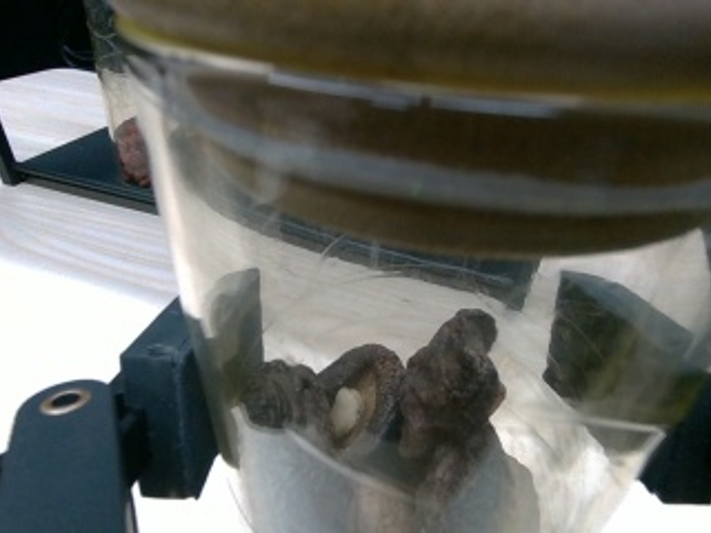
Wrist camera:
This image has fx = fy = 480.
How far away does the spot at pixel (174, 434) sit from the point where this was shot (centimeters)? around 7.2 cm
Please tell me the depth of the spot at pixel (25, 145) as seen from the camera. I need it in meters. around 0.432 m
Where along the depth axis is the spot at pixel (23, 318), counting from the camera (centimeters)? around 25.7 cm
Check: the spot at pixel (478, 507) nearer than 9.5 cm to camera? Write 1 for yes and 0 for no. 1
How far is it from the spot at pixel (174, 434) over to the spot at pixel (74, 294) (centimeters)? around 24.5 cm
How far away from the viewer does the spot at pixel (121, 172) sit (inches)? around 14.0 in
